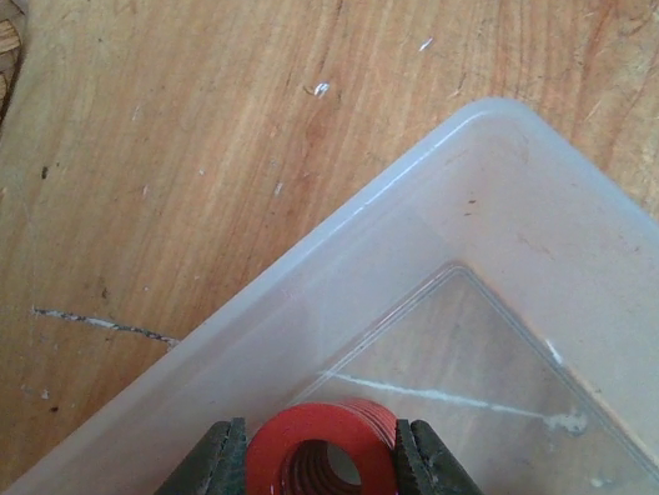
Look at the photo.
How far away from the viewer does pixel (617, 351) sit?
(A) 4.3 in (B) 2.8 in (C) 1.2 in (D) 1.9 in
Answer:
A
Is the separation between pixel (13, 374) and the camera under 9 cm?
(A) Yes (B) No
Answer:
B
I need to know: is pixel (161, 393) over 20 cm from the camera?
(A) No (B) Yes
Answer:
A
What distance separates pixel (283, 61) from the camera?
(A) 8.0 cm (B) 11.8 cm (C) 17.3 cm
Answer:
C
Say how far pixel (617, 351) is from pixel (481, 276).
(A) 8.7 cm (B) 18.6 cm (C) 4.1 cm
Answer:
C
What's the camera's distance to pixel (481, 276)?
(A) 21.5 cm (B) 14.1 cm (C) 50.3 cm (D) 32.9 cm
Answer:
B
